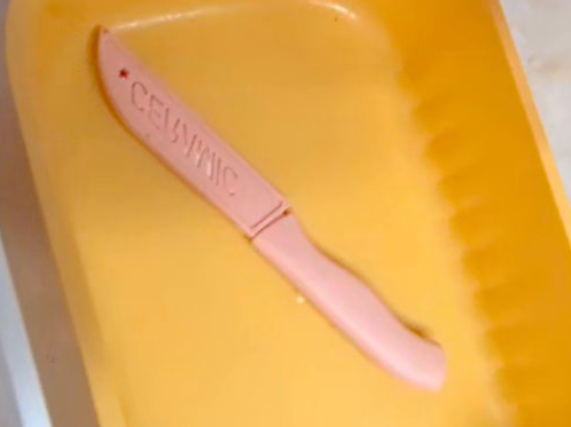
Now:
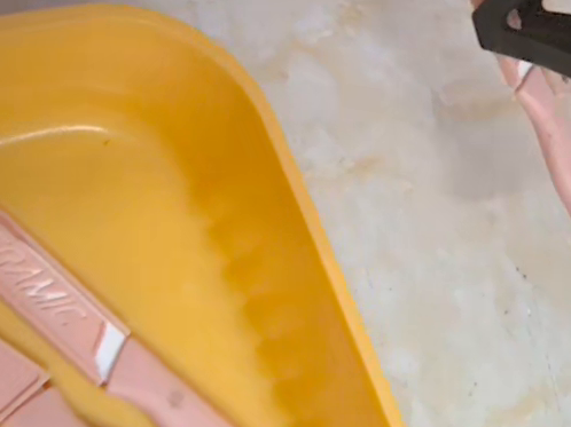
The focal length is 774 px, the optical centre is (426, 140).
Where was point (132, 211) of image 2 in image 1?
[358, 78]
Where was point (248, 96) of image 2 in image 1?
out of view
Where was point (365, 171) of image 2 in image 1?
[552, 71]
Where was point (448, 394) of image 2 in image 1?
out of view
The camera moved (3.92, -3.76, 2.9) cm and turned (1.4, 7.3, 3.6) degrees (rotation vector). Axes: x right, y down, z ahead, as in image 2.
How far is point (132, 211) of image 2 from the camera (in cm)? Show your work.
Same point in image 1: (358, 78)
Lens distortion: small
With the camera's turn undone = (358, 78) rotated by (-1.4, -7.3, -3.6) degrees = (254, 104)
Parallax in x = 254 - 132 = 122 px
Pixels from centre = 254 - 426 = -172 px
Depth = (focal length * move right - pixels from centre * move ahead) / parallax = (774 * 3.92 - (-172) * 2.9) / 122 = (3034.08 - (-498.8)) / 122 = 3532.88 / 122 = 29.0 cm
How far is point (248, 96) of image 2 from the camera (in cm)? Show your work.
Same point in image 1: out of view, so can't triangulate
Estimated depth: about 25.7 cm
